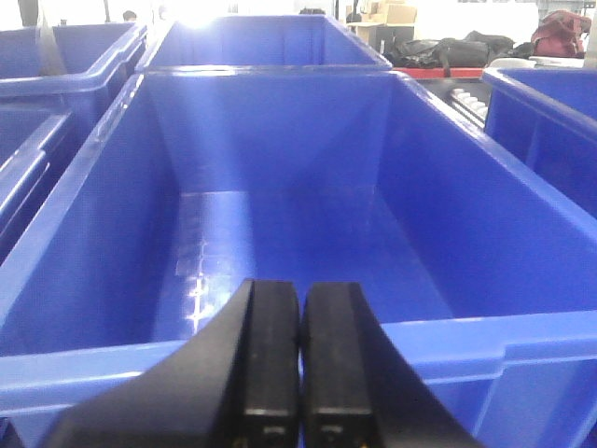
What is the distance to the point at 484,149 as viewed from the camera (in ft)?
1.309

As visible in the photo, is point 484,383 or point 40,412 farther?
point 484,383

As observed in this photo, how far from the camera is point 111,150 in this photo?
40.8 cm

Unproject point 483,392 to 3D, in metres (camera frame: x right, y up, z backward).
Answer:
(0.098, -0.093, -0.230)

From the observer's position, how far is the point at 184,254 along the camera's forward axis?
0.534 m

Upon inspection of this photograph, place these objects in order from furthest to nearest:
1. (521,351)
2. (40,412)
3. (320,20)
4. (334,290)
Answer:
(320,20)
(521,351)
(40,412)
(334,290)

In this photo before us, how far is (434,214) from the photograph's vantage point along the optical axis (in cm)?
49.1

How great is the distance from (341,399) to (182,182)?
59.8cm

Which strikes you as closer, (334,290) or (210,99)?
(334,290)

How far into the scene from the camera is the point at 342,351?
0.281 feet

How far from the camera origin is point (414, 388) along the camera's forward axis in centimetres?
7.5

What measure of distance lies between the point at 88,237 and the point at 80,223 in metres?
0.015

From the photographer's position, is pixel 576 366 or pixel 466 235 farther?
pixel 466 235

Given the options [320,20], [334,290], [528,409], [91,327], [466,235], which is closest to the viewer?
[334,290]

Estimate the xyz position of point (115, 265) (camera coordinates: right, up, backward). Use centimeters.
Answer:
(-14.5, -5.2, -38.9)

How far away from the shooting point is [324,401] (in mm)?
72

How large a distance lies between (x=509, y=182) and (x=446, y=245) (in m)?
0.118

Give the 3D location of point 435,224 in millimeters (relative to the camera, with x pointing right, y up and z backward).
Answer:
(157, -21, -488)

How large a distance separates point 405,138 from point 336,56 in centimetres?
40.1

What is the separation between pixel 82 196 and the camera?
327 mm

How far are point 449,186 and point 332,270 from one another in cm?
15.2

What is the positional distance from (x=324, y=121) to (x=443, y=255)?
0.828 ft

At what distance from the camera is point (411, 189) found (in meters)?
0.550
